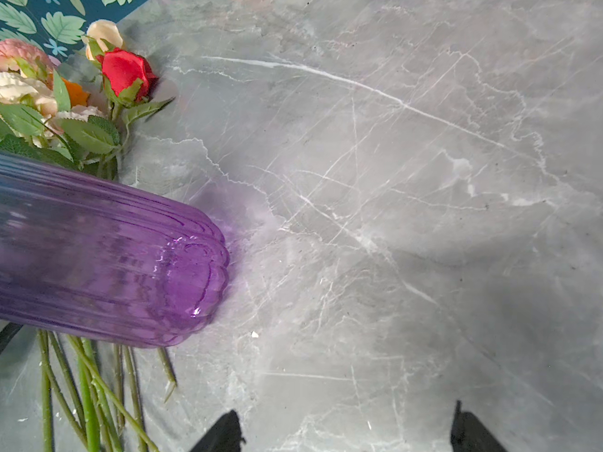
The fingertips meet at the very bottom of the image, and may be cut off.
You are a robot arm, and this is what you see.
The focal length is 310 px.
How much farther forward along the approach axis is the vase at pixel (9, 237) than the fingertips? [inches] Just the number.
2.9

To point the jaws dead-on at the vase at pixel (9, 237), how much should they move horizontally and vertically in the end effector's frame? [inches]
left by 6.1, up by 1.1

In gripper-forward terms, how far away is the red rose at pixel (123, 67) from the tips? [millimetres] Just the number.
347

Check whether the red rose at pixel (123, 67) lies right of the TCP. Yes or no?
No

